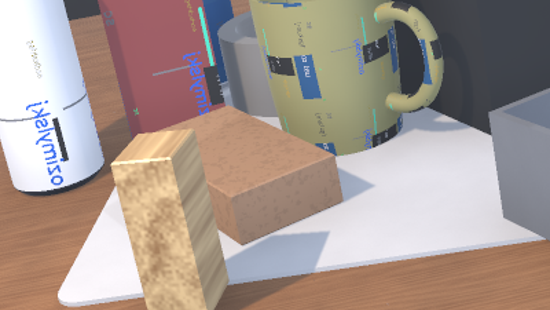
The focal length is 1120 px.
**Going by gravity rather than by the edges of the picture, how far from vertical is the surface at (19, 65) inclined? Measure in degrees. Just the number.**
0

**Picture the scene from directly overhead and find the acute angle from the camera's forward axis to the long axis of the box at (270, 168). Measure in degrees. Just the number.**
24

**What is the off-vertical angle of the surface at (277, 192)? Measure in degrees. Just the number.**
0

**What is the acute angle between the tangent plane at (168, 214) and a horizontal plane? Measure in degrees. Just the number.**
90

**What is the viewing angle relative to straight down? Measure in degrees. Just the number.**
68

